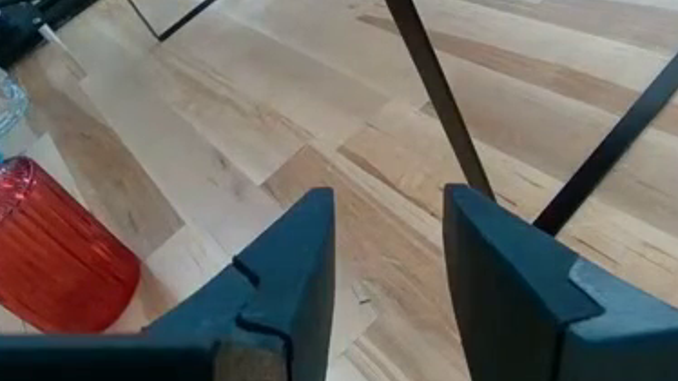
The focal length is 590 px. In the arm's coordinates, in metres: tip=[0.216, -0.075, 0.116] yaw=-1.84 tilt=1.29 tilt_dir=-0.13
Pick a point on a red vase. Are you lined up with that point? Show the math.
Red vase: at (15, 236)
Going straight down, the gripper lands: below the picture
Offset right in the picture ≈ -0.197 m
Offset up in the picture ≈ 0.099 m
Picture right, in the arm's axes = (cos(yaw), sin(yaw)) = (cos(-1.84), sin(-1.84)) = (-0.266, -0.964)
Picture up, in the arm's axes = (-sin(yaw), cos(yaw)) = (0.964, -0.266)
Move = offset right · picture right + offset up · picture up = -0.197 · (-0.266, -0.964) + 0.099 · (0.964, -0.266) = (0.148, 0.164) m
Goal = tip + move = (0.216, -0.075) + (0.148, 0.164) = (0.364, 0.089) m
Distance to move = √(0.148² + 0.164²) = 0.221 m
Lined up (within 0.02 m)? 0.221 ≥ 0.02, so no
